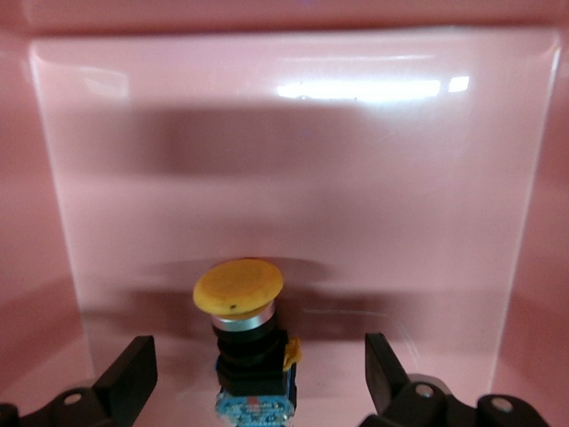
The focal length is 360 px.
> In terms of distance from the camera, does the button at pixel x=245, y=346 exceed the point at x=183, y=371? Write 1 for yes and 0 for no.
0
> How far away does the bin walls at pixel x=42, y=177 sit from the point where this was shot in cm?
16 cm
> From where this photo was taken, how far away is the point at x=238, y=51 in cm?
15 cm
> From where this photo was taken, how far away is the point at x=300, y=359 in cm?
17 cm
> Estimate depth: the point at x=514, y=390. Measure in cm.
16 cm
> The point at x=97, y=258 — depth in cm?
18 cm
